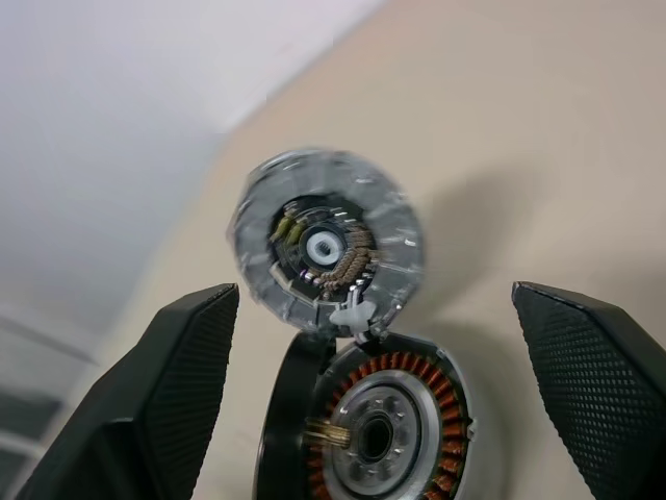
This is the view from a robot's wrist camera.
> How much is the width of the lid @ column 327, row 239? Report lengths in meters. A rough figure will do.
0.08
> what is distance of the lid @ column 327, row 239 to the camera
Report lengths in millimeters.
179
